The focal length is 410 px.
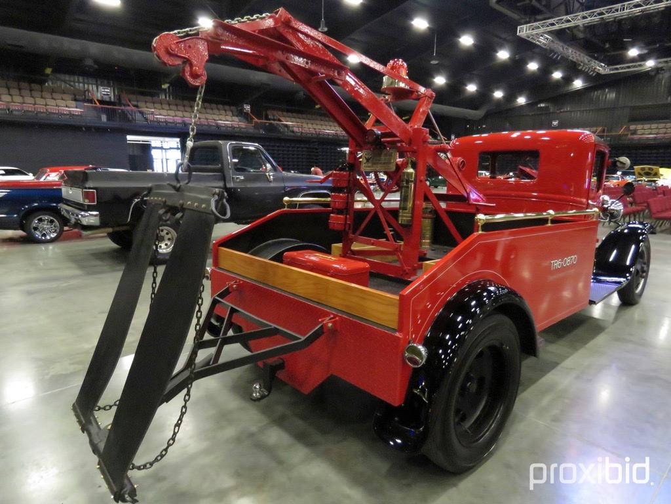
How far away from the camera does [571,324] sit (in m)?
4.19

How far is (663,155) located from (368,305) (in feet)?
98.5

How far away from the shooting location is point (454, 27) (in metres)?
17.8

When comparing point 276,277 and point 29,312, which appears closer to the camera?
point 276,277

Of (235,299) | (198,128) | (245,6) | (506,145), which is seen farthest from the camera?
(198,128)

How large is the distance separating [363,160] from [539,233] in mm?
1294

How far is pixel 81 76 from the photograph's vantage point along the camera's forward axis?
17.9m

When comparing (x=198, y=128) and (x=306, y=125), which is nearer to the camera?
(x=198, y=128)

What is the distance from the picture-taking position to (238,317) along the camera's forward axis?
101 inches

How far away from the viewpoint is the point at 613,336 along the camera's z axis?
3.88 m

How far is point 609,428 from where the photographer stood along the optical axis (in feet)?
8.04

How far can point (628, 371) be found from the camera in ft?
10.4

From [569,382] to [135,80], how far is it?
21.3 metres

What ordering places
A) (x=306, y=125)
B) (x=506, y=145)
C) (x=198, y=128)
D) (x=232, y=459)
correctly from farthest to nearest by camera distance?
(x=306, y=125) > (x=198, y=128) > (x=506, y=145) > (x=232, y=459)

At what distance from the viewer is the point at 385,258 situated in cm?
365

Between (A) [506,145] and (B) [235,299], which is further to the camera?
(A) [506,145]

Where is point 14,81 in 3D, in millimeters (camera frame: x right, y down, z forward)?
(-12431, -6602, 15945)

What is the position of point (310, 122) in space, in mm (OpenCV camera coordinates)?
(-1363, -7176, 22859)

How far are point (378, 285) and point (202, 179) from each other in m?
4.33

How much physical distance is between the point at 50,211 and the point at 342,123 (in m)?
7.66

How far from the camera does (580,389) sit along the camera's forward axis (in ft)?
9.48

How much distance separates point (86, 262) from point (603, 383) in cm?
693

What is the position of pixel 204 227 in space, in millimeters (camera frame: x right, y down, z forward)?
(-483, -90, 1517)
